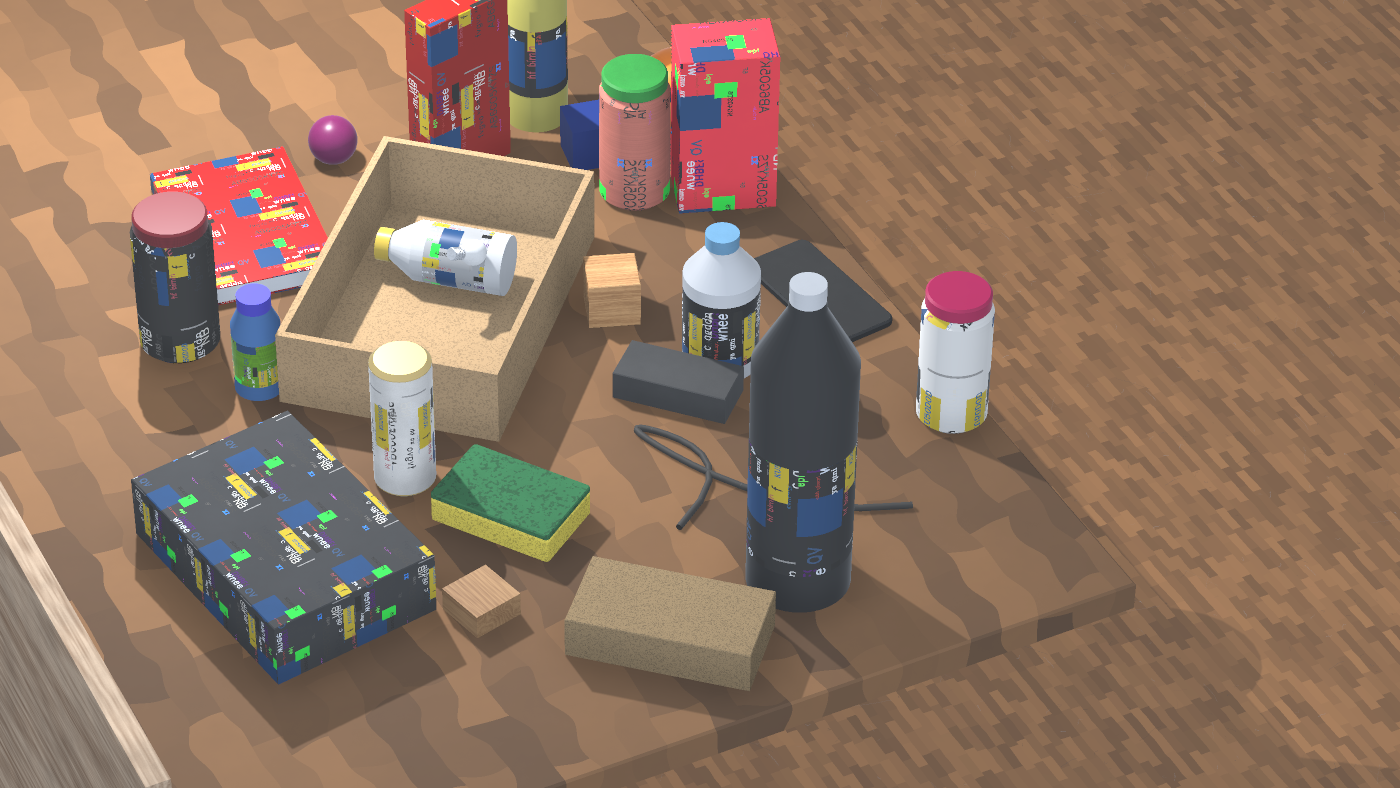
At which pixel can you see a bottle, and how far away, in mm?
(254, 343), 3605 mm

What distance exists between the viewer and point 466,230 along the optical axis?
3742 mm

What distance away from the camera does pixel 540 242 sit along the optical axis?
3.820 m

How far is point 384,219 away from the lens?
384.3 cm

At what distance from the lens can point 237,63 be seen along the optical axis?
4.035 m

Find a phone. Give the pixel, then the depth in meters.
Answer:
[841, 291], 3.761 meters

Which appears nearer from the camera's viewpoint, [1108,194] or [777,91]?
[777,91]

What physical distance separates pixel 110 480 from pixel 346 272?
0.324 meters

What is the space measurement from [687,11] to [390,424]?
1.893 metres

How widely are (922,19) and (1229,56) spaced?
38.9cm

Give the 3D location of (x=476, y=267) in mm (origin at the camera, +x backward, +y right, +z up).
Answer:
(-3726, -199, 113)

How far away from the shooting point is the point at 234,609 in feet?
11.120

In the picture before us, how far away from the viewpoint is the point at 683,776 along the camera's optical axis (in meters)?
4.255

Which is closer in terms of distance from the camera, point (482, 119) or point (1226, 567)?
point (482, 119)

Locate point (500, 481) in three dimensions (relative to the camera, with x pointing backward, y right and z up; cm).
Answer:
(-352.1, -16.8, -7.4)

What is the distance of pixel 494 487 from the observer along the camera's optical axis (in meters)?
3.515

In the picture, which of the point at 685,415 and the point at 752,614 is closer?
the point at 752,614

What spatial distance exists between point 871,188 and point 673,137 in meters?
1.189

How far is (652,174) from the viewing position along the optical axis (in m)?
3.834
